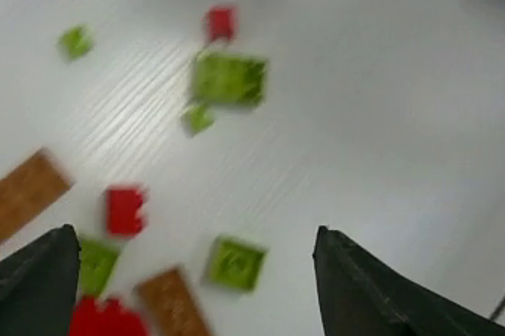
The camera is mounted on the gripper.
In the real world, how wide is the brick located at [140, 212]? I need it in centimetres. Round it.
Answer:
2 centimetres.
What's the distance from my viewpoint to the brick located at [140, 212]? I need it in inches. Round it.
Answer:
16 inches.
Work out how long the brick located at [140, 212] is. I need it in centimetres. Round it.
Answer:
3 centimetres.
